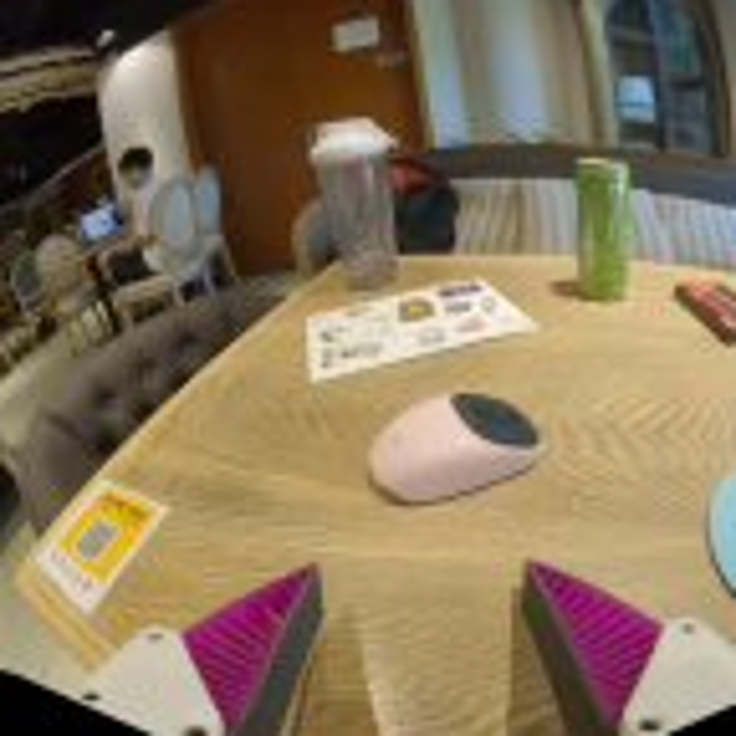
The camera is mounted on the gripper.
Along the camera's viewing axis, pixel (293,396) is 378 millimeters out.
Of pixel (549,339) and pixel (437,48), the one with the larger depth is pixel (437,48).
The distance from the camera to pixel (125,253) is 2279 millimeters.
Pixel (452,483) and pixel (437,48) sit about 3010 millimeters from each other.
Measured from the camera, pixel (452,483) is 243 millimeters away.
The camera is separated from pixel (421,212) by 1325 millimeters.
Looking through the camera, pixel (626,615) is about 92 millimeters away.
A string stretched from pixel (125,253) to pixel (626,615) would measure 2757 millimeters.
